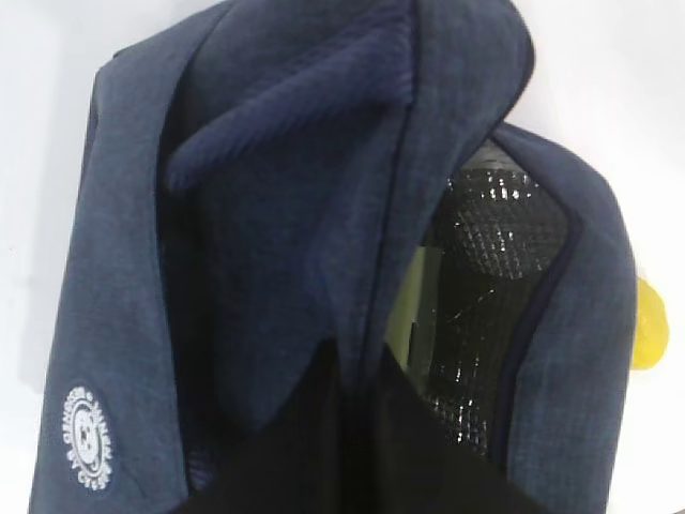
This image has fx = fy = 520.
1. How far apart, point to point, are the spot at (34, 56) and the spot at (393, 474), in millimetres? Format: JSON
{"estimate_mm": 297}
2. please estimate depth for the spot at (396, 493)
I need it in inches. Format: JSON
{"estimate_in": 2.5}
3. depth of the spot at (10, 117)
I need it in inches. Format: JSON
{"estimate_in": 10.9}
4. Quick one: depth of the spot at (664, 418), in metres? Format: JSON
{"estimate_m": 0.349}
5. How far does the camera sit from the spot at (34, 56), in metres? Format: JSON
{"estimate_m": 0.279}
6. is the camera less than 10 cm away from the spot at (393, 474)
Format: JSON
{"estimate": true}
